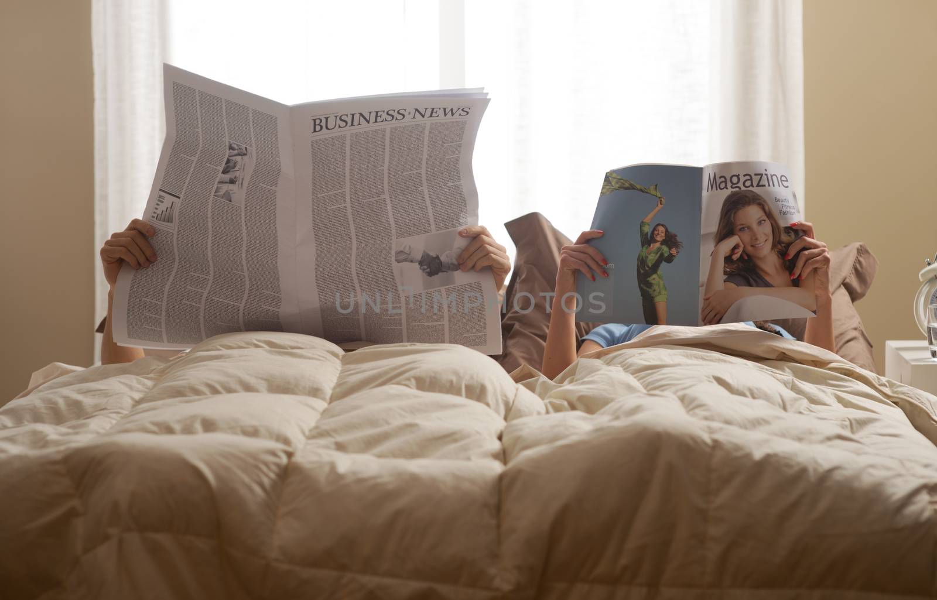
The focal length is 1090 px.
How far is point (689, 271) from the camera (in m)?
1.848
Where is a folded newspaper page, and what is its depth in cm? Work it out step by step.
Pixel: (312, 219)
Edge pixels: (152, 225), (475, 213)
Apparent size = √((475 − 152)² + (225 − 213)²) = 323 px
True size ≈ 54.0 cm
Distance = focal length × true size / apparent size = 1090 × 54.0 / 323 = 182.2 cm
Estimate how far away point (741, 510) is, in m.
1.191
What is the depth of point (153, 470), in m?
1.203
